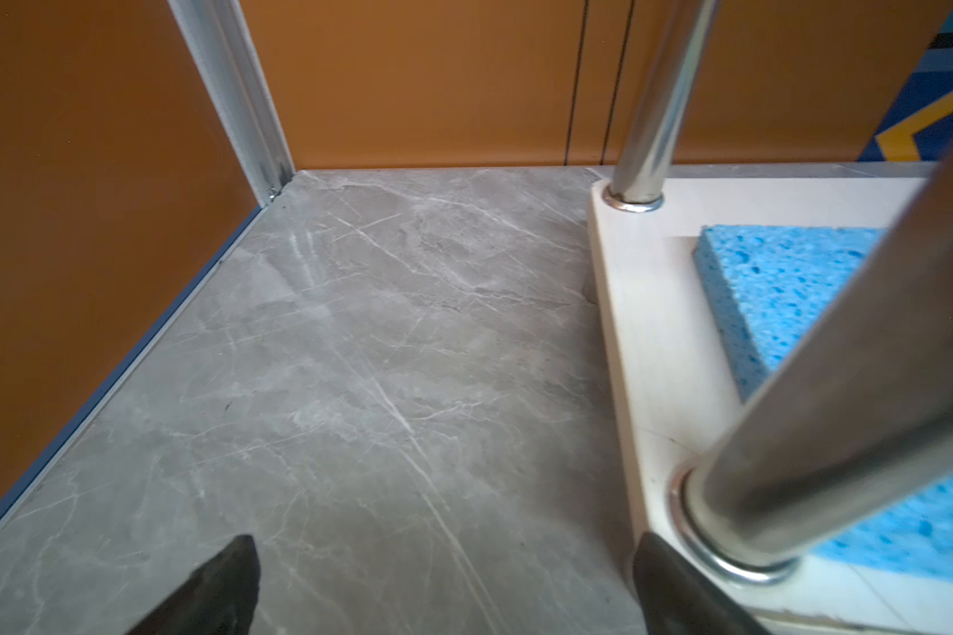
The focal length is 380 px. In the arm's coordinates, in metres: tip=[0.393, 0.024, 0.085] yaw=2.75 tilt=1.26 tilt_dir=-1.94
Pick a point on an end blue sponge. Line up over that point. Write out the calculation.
End blue sponge: pixel (772, 272)
Going straight down, the gripper lands at: (458, 628)
Gap right in the picture: about 0.120 m
Gap up in the picture: about 0.081 m
Picture right, in the arm's axes = (cos(yaw), sin(yaw)) = (cos(2.75), sin(2.75)) = (-0.924, 0.382)
Picture up, in the arm's axes = (-sin(yaw), cos(yaw)) = (-0.382, -0.924)
Move = gap right * picture right + gap up * picture up = 0.120 * (-0.924, 0.382) + 0.081 * (-0.382, -0.924) = (-0.142, -0.029) m
Goal = tip + move = (0.393, 0.024) + (-0.142, -0.029) = (0.251, -0.005) m
Distance to move = sqrt((-0.142)^2 + (-0.029)^2) = 0.145 m
Lined up before moving (within 0.02 m)? 0.145 >= 0.02, so no
